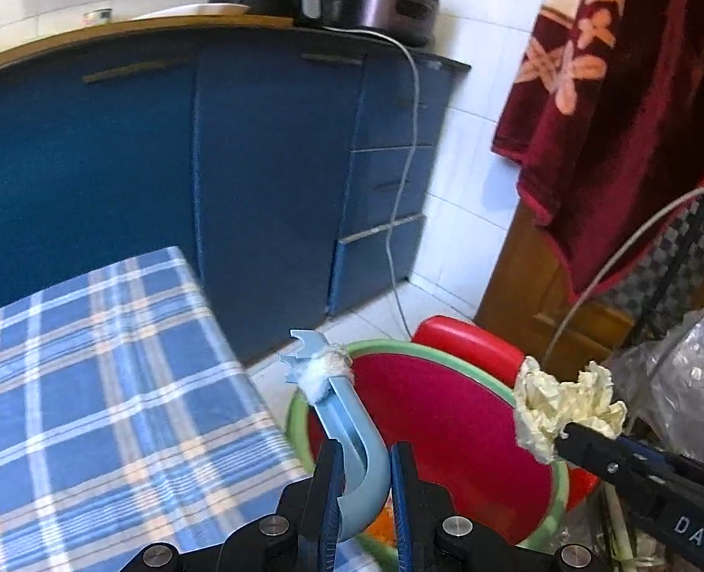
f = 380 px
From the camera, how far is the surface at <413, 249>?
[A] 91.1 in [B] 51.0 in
[B]
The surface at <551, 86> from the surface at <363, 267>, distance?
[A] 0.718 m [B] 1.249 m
[A]
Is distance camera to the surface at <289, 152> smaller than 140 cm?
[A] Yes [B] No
[A]
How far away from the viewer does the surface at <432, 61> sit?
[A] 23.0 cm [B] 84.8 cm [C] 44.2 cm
[B]
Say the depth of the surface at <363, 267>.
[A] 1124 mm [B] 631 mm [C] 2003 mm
[A]
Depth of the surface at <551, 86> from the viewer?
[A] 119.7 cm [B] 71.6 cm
[B]
